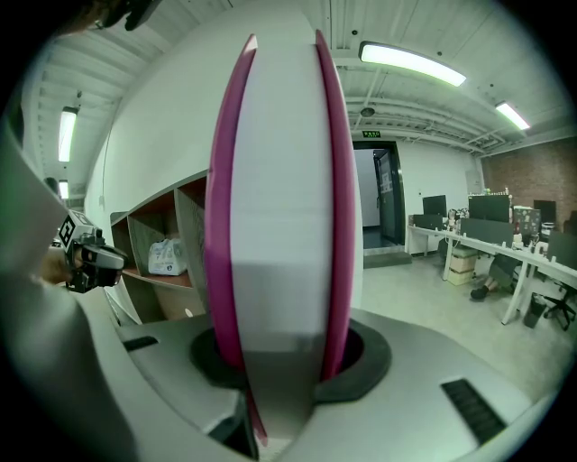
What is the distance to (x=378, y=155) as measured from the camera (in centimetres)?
273.7

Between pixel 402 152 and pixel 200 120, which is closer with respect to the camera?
pixel 200 120

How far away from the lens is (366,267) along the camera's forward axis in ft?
8.18

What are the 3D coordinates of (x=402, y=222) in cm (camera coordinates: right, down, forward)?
(243.6, -23.9, 247.6)

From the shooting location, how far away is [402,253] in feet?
8.22

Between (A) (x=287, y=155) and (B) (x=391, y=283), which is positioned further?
(B) (x=391, y=283)

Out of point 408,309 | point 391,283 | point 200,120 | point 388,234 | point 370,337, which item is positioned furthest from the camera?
point 388,234

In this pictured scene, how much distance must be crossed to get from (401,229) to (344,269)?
3484mm

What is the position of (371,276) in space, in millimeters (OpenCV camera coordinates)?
(1502, 799, 2244)

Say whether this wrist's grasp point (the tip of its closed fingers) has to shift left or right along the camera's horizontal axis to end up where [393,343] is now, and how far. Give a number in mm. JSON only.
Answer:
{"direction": "right", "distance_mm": 53}

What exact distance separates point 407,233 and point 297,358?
3.45 meters

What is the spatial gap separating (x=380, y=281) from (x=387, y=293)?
0.34 metres

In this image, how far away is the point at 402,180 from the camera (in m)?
2.32

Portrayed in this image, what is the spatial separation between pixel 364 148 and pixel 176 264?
3563 mm

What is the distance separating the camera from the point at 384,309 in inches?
58.05

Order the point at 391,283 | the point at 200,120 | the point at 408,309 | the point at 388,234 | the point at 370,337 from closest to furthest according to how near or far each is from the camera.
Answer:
the point at 370,337
the point at 200,120
the point at 408,309
the point at 391,283
the point at 388,234

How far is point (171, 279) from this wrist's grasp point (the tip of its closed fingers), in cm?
35.7

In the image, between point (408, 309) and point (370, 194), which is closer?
point (408, 309)

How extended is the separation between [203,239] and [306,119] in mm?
299

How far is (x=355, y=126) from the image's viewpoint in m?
2.06

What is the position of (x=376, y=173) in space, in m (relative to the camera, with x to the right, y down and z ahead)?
(2.117, -1.475, 2.886)

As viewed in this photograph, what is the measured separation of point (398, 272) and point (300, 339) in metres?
3.00

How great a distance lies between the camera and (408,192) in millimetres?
2318

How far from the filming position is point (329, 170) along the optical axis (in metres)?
0.05

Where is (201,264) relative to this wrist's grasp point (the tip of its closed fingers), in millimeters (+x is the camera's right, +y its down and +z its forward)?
(-182, 14, 149)

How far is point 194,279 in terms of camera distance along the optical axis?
0.768 ft

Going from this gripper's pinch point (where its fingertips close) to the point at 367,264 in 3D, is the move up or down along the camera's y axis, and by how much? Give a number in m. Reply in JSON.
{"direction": "down", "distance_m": 0.587}
